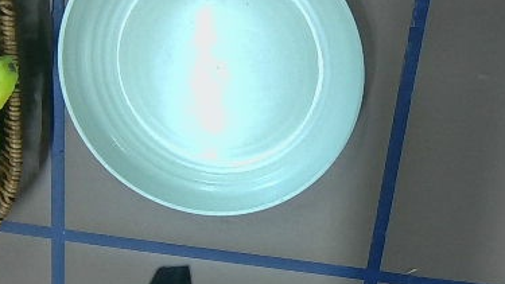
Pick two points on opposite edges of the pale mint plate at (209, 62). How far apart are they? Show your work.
Real size ≈ 19.6 cm
Edge pixels: (58, 64), (364, 64)
Size in the image = 364 - 58 = 306 px
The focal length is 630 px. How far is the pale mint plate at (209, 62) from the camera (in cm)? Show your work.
Depth = focal length × real size / size in the image = 630 × 19.6 / 306 = 40.4 cm
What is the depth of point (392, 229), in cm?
46.3
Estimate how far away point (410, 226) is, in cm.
46.2
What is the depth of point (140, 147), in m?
0.431
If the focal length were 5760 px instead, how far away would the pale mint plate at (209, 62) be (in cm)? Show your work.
Depth = focal length × real size / size in the image = 5760 × 19.6 / 306 = 368.9 cm
